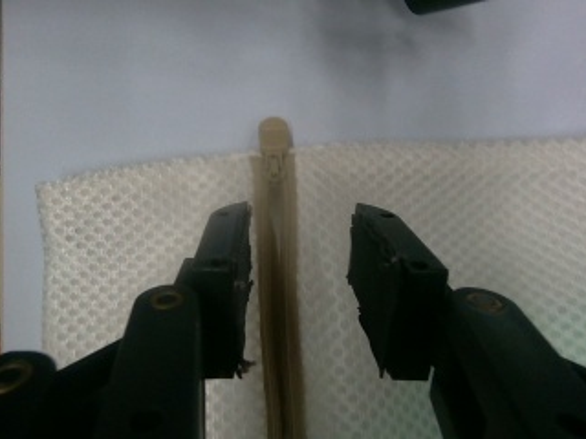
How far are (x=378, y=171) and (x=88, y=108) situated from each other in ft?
0.356

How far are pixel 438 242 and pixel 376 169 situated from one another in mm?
34

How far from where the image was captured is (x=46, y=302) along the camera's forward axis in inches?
5.14

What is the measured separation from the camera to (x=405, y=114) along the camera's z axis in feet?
0.504

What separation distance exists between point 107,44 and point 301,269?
0.362 feet

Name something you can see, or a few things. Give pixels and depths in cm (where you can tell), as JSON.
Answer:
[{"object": "sheet", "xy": [147, 220], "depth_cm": 13.6}, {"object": "tan zip", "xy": [277, 275], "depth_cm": 13.8}, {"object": "mesh bag", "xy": [515, 211]}]

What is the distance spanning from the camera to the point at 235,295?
0.261ft

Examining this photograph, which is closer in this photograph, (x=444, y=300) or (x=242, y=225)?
(x=444, y=300)

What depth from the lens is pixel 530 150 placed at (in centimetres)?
15.3

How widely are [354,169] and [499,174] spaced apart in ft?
0.172

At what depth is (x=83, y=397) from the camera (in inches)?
2.35

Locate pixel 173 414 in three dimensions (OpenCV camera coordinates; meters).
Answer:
(-0.015, 0.024, 0.047)

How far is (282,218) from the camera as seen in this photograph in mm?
141

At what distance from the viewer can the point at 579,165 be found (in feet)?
0.499

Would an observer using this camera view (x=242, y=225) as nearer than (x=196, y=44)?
Yes

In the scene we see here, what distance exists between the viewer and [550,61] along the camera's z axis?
16.2 centimetres

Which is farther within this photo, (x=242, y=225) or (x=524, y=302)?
(x=524, y=302)

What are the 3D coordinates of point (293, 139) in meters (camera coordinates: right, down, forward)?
(0.000, -0.030, 0.148)
